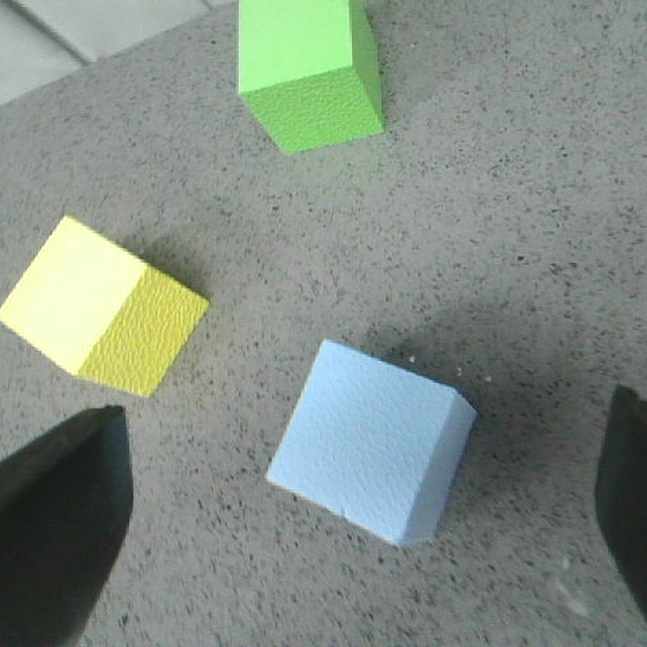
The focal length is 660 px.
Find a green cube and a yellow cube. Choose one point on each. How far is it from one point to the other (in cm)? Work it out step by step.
Green cube: pixel (310, 80), depth: about 32.2 cm
Yellow cube: pixel (112, 320), depth: about 30.8 cm
Offset in the image plane: about 14.7 cm
Depth offset = 32.2 - 30.8 = 1.4 cm
Total distance = sqrt(offset in the image plane^2 + depth offset^2) = sqrt(14.7^2 + 1.4^2) = 14.8 cm
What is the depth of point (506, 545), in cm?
28.3
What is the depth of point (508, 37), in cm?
36.6
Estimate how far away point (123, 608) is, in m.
0.324
